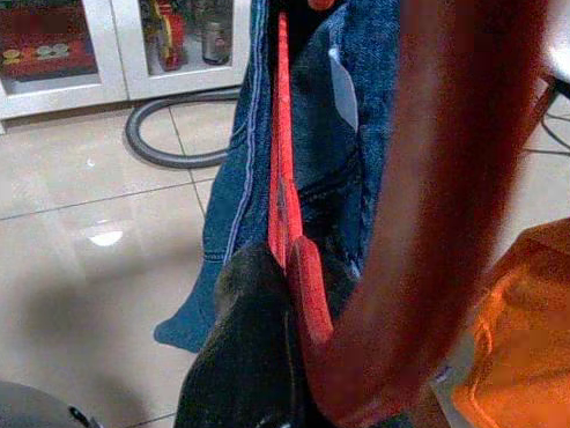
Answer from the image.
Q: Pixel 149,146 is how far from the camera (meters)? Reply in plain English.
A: The range from the camera to pixel 149,146 is 1.176 meters.
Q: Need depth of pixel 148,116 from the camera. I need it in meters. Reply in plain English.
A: Pixel 148,116 lies at roughly 1.256 meters from the camera.
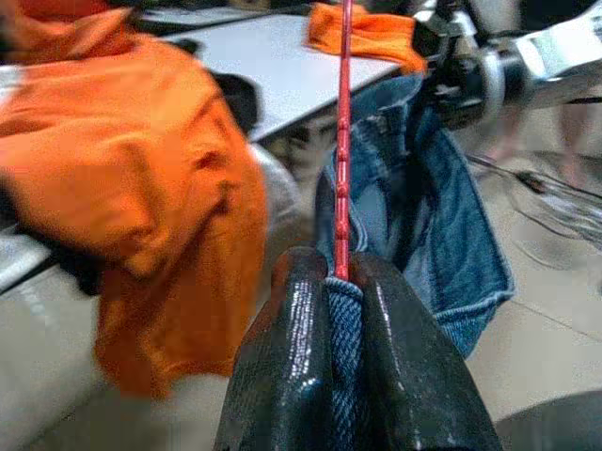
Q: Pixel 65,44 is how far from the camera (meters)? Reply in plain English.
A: The range from the camera to pixel 65,44 is 0.391 meters.
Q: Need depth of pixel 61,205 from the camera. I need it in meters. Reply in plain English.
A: Pixel 61,205 lies at roughly 0.285 meters from the camera.
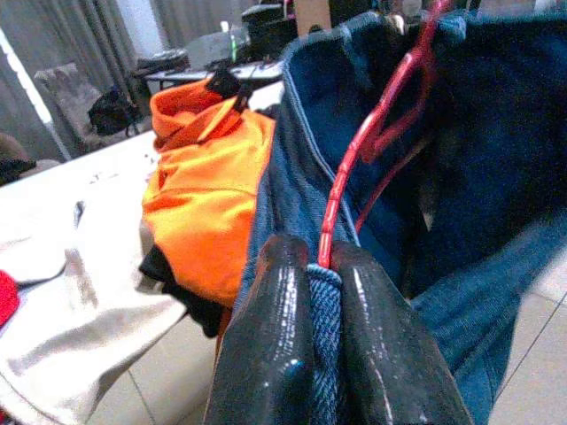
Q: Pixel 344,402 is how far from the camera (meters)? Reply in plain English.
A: The range from the camera to pixel 344,402 is 0.064 meters.
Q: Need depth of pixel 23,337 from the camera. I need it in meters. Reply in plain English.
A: Pixel 23,337 lies at roughly 0.325 meters from the camera.
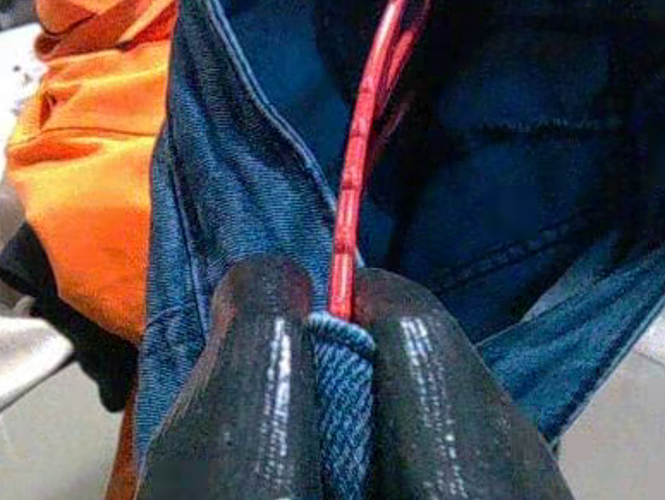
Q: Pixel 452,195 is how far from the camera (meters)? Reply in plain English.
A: The range from the camera to pixel 452,195 is 0.220 meters.
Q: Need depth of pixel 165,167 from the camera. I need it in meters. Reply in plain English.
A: Pixel 165,167 lies at roughly 0.157 meters from the camera.
